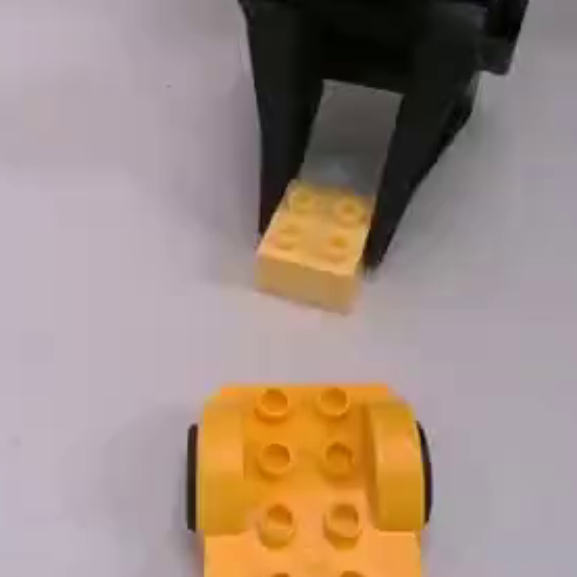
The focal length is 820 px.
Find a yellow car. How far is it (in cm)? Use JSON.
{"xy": [307, 500], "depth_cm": 20.1}
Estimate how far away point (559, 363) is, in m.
0.258
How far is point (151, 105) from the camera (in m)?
0.347
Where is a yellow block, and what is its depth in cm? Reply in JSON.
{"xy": [311, 246], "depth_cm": 26.7}
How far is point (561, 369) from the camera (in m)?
0.256
